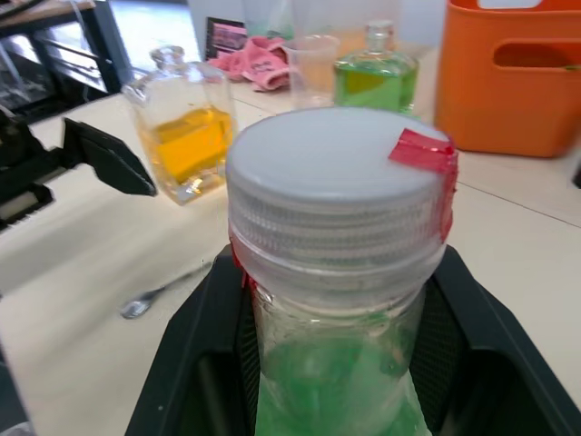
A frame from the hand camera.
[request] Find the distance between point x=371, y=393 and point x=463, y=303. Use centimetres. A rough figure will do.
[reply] Approximately 3 cm.
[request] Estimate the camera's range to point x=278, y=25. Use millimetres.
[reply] It's 619 mm away.
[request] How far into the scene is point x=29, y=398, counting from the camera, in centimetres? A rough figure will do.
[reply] The depth is 22 cm.
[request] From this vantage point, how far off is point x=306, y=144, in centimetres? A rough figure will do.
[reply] About 7 cm.
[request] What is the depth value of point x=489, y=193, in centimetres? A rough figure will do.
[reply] 35 cm, roughly.
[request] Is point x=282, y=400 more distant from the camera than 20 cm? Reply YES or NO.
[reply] NO
